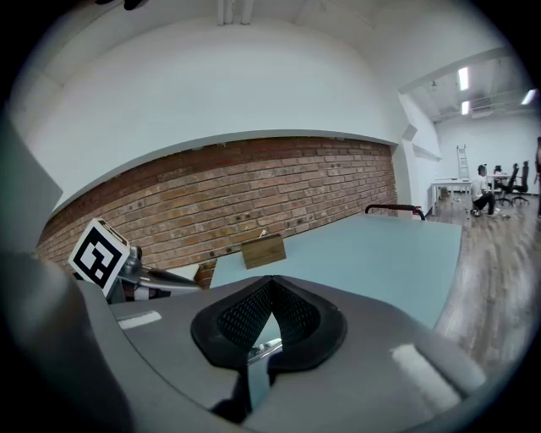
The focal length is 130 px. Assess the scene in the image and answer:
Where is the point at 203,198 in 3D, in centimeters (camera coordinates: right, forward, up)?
(-40.6, 68.1, 8.5)

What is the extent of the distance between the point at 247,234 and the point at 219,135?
0.58 m

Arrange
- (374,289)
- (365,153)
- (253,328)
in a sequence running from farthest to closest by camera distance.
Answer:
(365,153)
(374,289)
(253,328)

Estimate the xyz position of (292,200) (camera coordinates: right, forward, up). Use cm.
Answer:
(13.4, 83.9, 8.6)

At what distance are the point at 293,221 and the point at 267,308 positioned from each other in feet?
2.53

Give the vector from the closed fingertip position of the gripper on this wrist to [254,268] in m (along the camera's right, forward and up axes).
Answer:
(-0.074, 0.429, -0.196)

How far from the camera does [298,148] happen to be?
0.82 m

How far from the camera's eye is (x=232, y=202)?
733 mm

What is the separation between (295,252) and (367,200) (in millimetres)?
978

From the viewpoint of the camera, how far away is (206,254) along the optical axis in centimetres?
70.2

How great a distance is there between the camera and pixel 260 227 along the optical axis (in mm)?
789

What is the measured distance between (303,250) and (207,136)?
75.3 cm

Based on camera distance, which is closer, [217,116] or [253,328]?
[253,328]

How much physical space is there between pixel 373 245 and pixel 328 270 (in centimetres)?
26.3

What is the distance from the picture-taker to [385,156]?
3.766 ft

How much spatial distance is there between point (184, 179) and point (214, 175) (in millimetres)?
179

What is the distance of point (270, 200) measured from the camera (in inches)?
31.32

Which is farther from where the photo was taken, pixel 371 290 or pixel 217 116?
pixel 217 116

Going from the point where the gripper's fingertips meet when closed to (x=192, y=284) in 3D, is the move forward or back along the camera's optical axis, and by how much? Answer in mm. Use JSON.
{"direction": "forward", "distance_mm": 65}

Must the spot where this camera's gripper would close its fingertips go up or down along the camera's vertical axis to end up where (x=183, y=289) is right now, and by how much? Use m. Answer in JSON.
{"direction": "down", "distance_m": 0.059}

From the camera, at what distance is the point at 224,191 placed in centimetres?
71.4

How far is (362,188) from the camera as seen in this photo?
103.4cm

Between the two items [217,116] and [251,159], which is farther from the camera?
[251,159]

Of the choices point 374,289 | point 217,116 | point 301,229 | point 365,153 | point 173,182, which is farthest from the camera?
point 365,153

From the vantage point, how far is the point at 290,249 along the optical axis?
0.65 meters

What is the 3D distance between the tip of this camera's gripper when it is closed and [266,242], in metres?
0.44

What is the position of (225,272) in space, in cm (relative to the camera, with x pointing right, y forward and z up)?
(-22.2, 53.7, -27.9)
